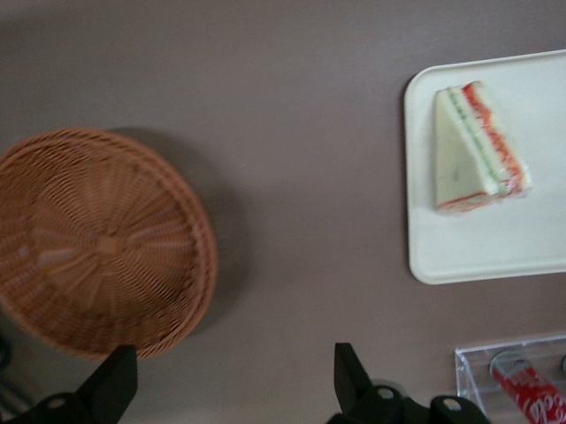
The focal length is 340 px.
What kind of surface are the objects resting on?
They are on a plain, smooth, greyish-brown surface.
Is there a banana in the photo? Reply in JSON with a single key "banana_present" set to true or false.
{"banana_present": false}
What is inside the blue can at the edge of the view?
The can is red, not blue.
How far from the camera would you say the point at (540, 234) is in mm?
roughly 435 mm
